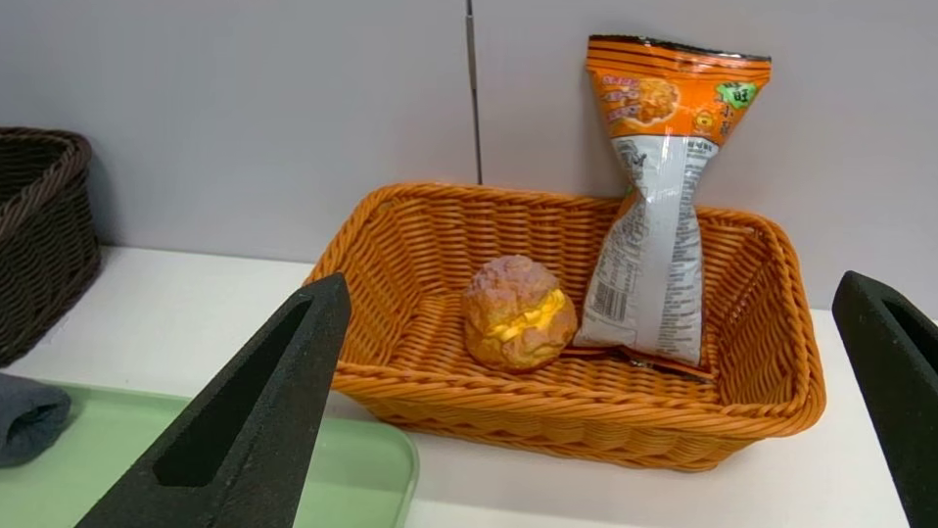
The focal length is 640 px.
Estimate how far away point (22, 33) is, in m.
0.435
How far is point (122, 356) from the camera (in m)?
0.461
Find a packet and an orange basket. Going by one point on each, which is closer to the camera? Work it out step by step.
Packet: at (675, 89), depth: about 36.7 cm
Orange basket: at (592, 408), depth: about 31.1 cm
Comparison: 31.1 < 36.7
Closer to the camera: orange basket
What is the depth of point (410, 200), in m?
0.463
